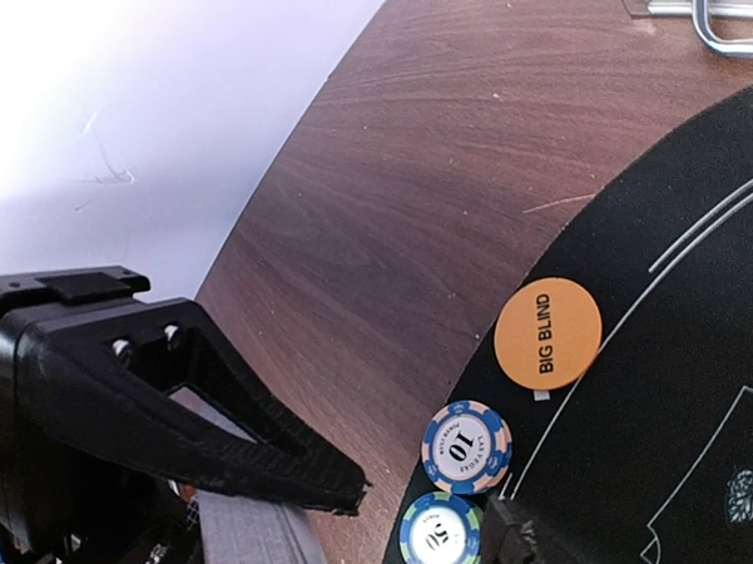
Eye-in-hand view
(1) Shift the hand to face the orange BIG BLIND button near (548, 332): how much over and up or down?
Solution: right: 7.6 cm, up: 0.8 cm
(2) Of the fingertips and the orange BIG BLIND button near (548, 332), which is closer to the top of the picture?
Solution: the orange BIG BLIND button near (548, 332)
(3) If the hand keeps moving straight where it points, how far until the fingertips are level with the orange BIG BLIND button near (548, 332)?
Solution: 8.1 cm
